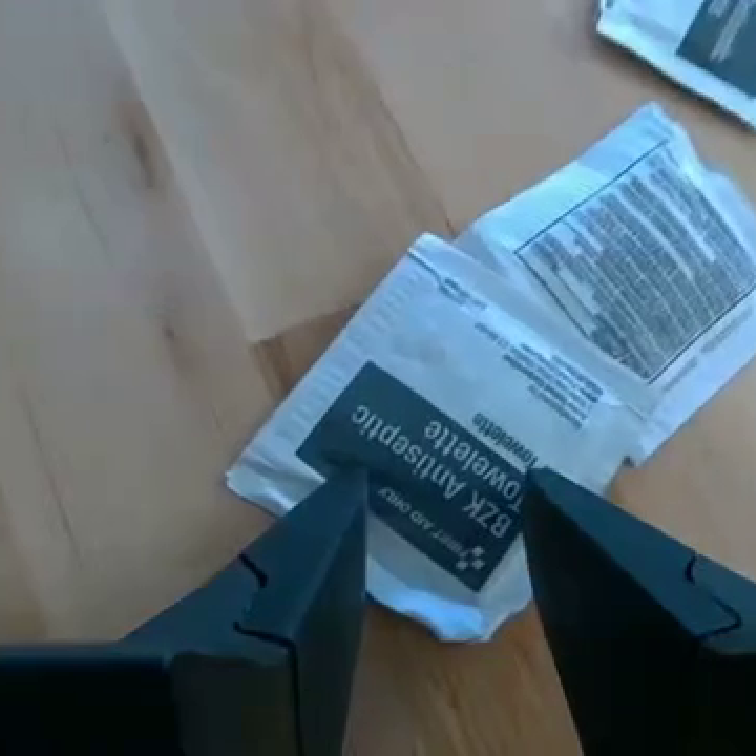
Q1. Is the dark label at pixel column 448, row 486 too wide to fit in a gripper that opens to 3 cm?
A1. No

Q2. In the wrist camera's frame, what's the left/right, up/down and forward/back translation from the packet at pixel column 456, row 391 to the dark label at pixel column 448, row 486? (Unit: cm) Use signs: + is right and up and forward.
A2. -0.2, -1.5, -0.5

